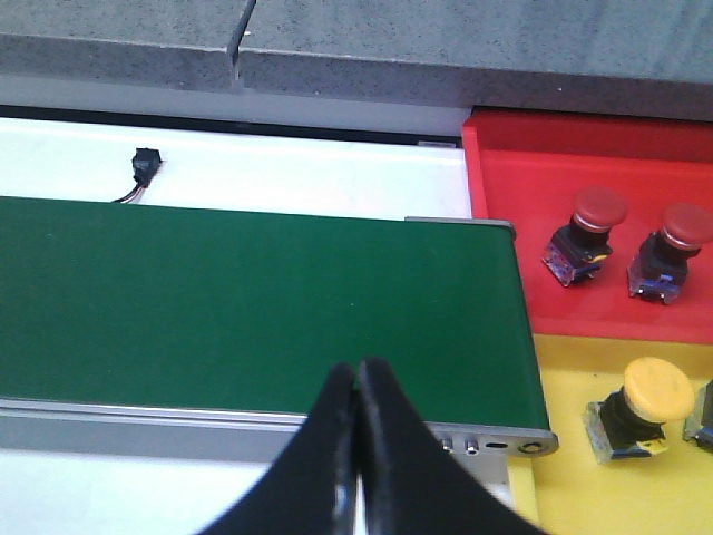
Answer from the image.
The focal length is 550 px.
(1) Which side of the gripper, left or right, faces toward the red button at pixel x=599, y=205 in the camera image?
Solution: right
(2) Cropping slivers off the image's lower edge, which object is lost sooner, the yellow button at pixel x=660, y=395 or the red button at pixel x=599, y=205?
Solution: the yellow button
